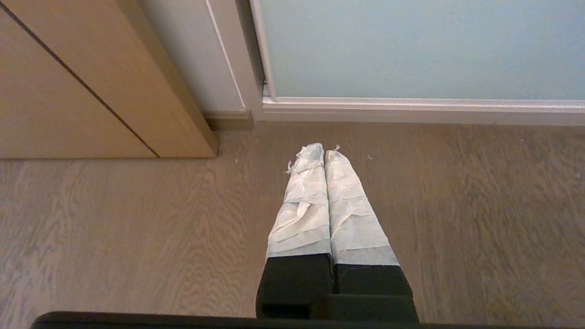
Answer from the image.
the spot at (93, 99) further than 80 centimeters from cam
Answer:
no
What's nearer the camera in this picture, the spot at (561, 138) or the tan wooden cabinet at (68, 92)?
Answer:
the tan wooden cabinet at (68, 92)
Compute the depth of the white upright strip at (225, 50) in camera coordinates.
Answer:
62.7 centimeters
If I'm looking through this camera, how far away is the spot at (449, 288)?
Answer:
66.6 centimeters
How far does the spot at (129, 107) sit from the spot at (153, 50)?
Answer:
17.8 centimeters
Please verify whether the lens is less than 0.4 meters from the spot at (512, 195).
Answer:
no
